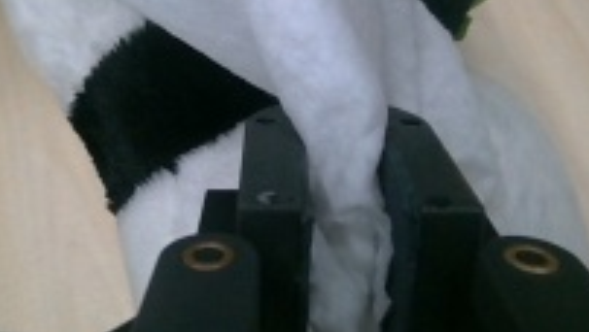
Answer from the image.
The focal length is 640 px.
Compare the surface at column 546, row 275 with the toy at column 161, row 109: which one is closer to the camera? The surface at column 546, row 275 is in front.
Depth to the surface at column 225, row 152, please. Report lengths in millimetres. The camera is 114 mm from the surface at column 225, row 152.
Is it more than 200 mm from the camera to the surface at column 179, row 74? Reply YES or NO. NO
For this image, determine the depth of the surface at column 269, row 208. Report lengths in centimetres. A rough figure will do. I'd say 7 cm.
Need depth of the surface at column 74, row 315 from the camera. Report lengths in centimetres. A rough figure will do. It's roughly 23 cm from the lens.
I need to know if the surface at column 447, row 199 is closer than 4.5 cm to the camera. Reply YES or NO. NO
